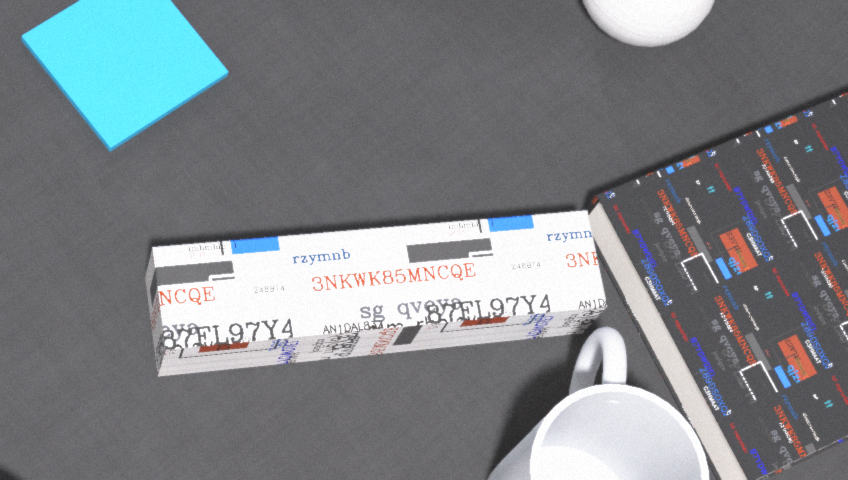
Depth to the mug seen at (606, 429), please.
Approximately 85.3 centimeters
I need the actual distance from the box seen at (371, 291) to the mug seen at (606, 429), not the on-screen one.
Approximately 11.7 centimeters
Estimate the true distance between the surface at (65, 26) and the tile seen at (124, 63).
Approximately 3.2 centimeters
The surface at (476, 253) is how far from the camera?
Approximately 87.0 centimeters
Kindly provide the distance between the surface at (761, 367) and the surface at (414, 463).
Approximately 16.2 centimeters
